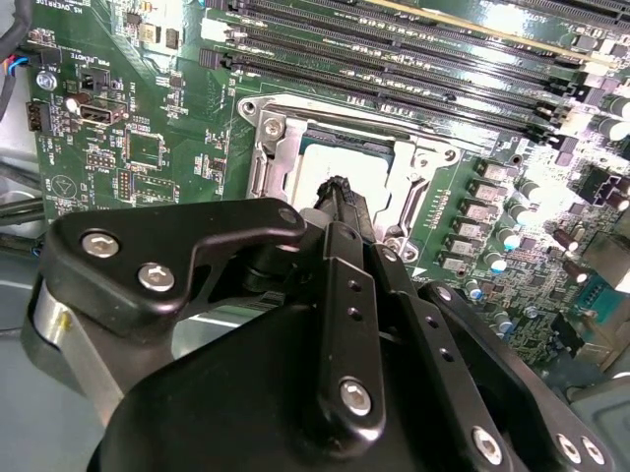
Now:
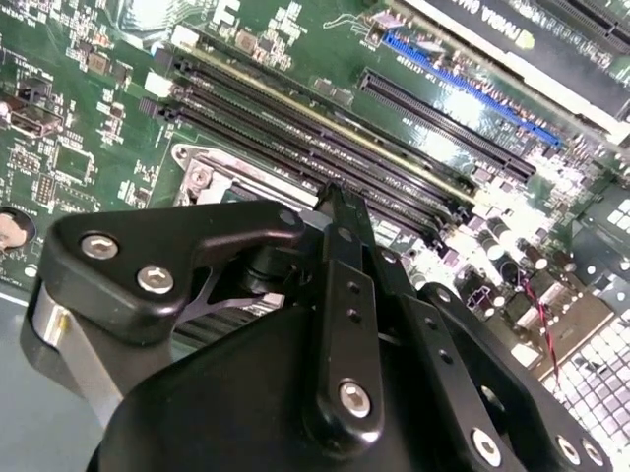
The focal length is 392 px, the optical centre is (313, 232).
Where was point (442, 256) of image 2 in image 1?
[558, 147]
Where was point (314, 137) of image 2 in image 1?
[384, 51]
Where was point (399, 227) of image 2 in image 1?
[497, 131]
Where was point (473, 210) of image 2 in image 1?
[585, 86]
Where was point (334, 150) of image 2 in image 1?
[408, 61]
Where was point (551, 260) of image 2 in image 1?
out of view
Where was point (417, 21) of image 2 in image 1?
out of view
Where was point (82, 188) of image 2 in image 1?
[158, 173]
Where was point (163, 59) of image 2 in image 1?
[214, 2]
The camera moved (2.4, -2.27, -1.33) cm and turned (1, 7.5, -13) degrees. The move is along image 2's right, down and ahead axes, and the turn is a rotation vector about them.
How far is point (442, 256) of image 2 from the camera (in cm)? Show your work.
In image 1: (558, 147)
Lens distortion: small
Without the rotation = (558, 147) rotated by (-1, -7.5, 13) degrees = (502, 207)
Parallax in x = 502 − 442 = 60 px
Pixels from centre = 502 − 313 = 189 px
Depth = (focal length × move right − pixels from centre × move ahead) ÷ parallax = (392 × 2.4 − 189 × (-1.33)) ÷ 60 = (940.8 − (-251.37)) ÷ 60 = 1192.17 ÷ 60 = 19.9 cm
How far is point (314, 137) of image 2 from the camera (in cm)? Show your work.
In image 1: (384, 51)
Lens distortion: small
Without the rotation = (384, 51) rotated by (-1, -7.5, 13) degrees = (369, 77)
Parallax in y = 77 − 137 = -60 px
Pixels from centre = 77 − 232 = -155 px
Depth = (focal length × move down − pixels from centre × move ahead) ÷ parallax = (392 × (-2.27) − (-155) × (-1.33)) ÷ (-60) = (-889.84 − 206.15) ÷ (-60) = -1095.99 ÷ (-60) = 18.3 cm
